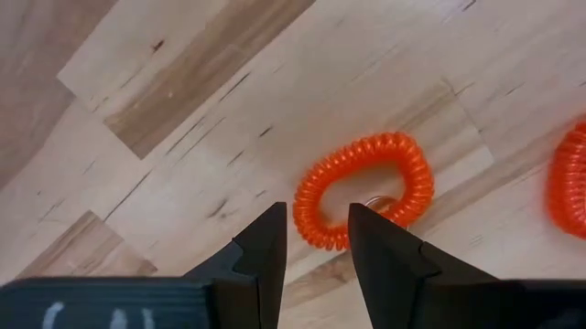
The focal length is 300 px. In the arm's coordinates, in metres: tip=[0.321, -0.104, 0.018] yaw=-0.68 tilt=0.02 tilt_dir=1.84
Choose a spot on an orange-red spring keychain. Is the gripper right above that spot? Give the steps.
Orange-red spring keychain: pixel (566, 179)
Spot straight below the gripper: (320, 203)
Error right in the image ≈ 0.091 m
Error up in the image ≈ 0.013 m
Image right, in the arm's axes = (cos(yaw), sin(yaw)) = (cos(-0.68), sin(-0.68)) = (0.778, -0.629)
Image up, in the arm's axes = (-sin(yaw), cos(yaw)) = (0.629, 0.778)
Move = error right × image right + error up × image up = 0.091 × (0.778, -0.629) + 0.013 × (0.629, 0.778) = (0.079, -0.047) m
New position = tip + move = (0.321, -0.104) + (0.079, -0.047) = (0.400, -0.151) m
Length of the move = √(0.079² + (-0.047)²) = 0.092 m
Lined up (within 0.02 m)? 0.092 ≥ 0.02, so no
